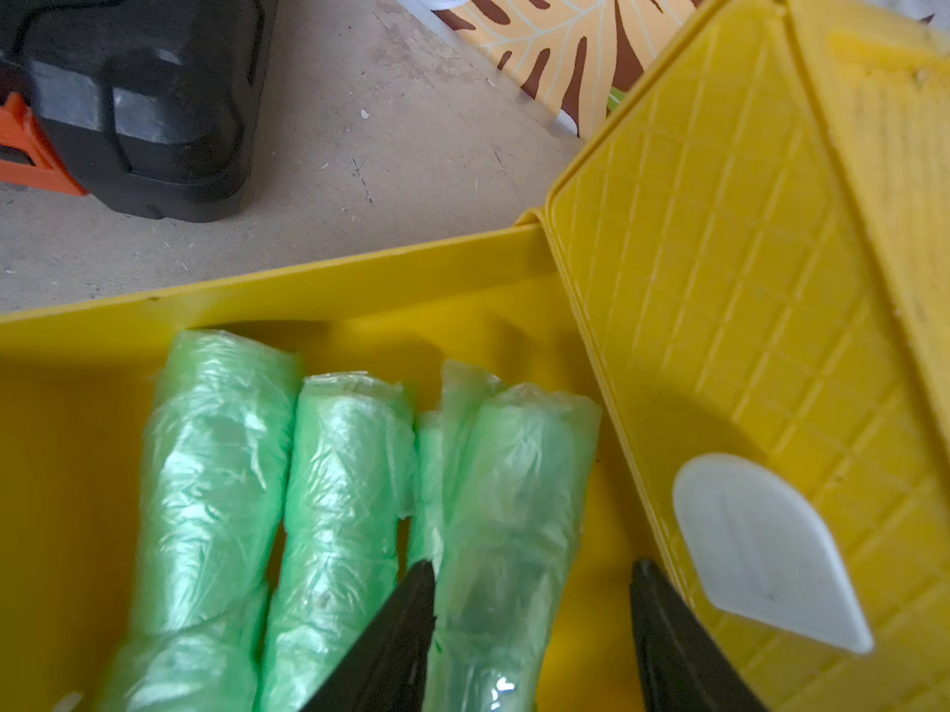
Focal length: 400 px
[INFO] the black case at (139, 78) vert. offset from the gripper's centerline, wrist cam: Up 10.7 centimeters.
[INFO] the black case at (139, 78) offset from gripper (L/R): Left 14.2 centimeters.
[INFO] gripper tip distance to the green roll at (353, 448): 6.8 centimeters.
[INFO] gripper advance to level with the black case at (139, 78): 10.6 centimeters.
